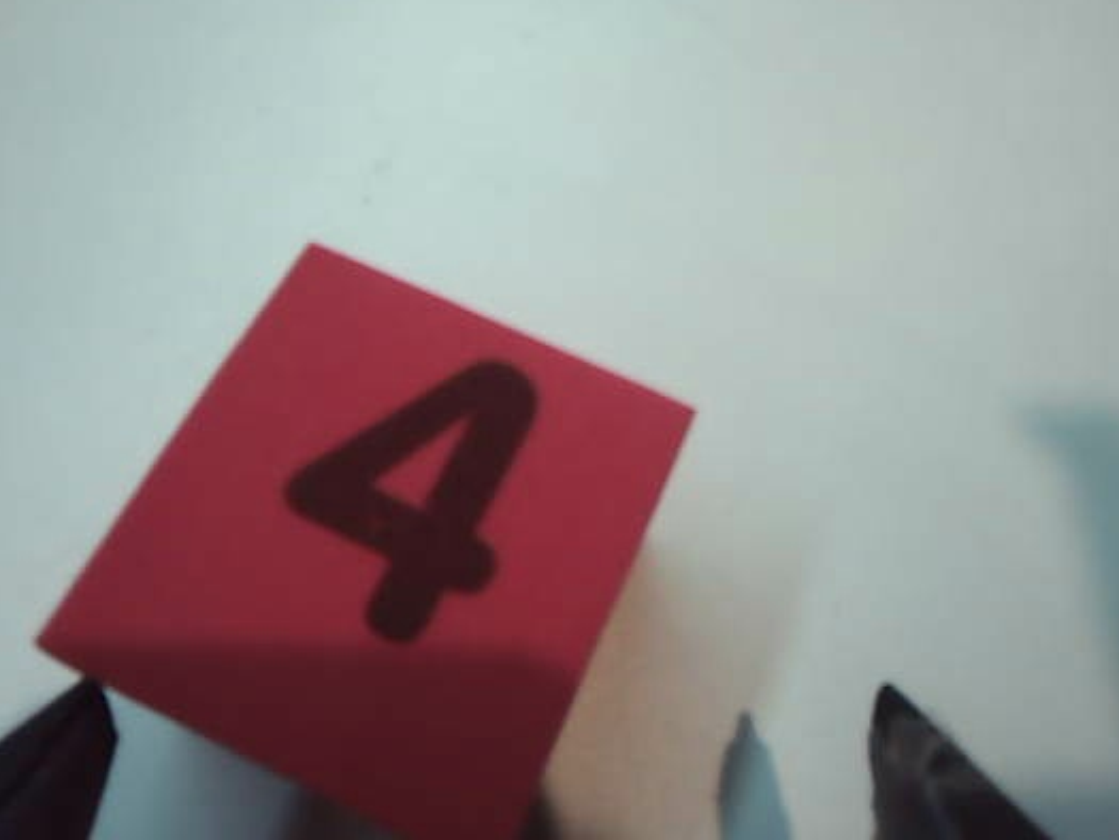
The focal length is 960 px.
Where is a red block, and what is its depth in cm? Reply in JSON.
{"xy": [361, 572], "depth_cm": 9.2}
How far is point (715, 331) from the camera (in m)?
0.17
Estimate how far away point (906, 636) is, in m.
0.15
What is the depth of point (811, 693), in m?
0.14
